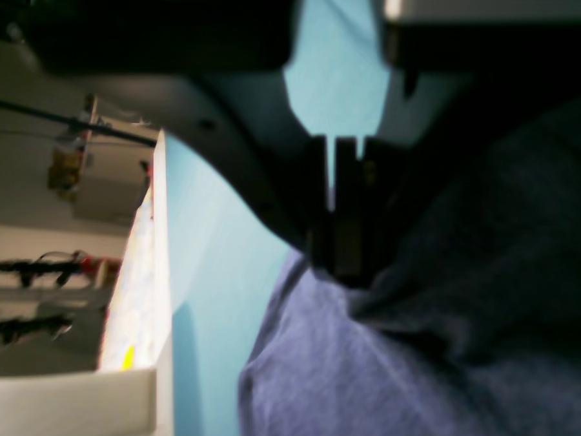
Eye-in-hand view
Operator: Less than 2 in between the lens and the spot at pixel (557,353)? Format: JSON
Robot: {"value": false}
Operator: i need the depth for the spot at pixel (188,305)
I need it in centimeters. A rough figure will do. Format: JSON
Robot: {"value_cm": 53}
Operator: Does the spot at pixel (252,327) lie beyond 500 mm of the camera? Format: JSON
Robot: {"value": false}
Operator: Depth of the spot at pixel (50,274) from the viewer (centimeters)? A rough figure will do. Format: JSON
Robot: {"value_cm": 169}
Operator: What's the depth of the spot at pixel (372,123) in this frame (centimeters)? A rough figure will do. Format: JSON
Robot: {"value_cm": 21}
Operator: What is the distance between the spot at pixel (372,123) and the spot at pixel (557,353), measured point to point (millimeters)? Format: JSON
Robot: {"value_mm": 156}
